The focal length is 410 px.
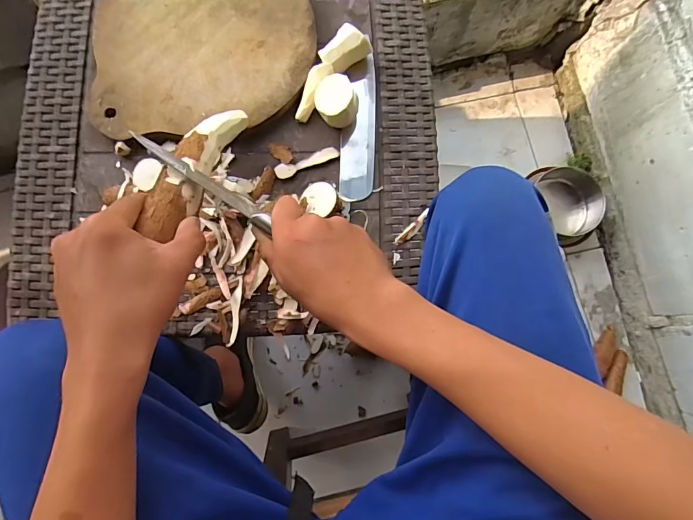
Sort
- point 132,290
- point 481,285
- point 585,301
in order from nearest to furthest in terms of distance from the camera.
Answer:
point 132,290 → point 481,285 → point 585,301

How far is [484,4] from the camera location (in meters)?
0.771

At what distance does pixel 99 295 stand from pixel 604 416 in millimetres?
294

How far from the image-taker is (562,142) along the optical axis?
0.949 m

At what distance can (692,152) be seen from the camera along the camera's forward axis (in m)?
0.715

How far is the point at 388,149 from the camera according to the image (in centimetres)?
45.2

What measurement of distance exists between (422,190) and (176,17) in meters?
0.326

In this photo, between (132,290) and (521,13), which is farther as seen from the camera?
(521,13)

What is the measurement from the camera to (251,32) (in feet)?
1.450

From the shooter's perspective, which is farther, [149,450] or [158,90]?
[158,90]

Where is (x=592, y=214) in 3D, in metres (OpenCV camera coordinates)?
(0.508, -0.095, 0.867)

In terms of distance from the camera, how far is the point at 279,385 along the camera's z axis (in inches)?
32.23

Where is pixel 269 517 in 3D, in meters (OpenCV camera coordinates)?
(-0.062, 0.204, 0.320)

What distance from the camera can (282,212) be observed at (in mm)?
310

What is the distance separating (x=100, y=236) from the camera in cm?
23.5

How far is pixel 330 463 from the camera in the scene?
747mm

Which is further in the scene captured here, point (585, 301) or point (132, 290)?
point (585, 301)

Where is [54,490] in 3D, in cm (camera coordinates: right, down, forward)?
(-15.9, 12.5, 21.3)

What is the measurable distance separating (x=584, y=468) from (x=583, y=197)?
0.784 metres

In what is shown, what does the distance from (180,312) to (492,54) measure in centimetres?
89.0

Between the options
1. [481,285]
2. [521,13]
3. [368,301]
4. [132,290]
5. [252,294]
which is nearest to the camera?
[132,290]

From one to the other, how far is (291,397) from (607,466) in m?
0.666

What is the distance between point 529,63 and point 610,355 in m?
0.671
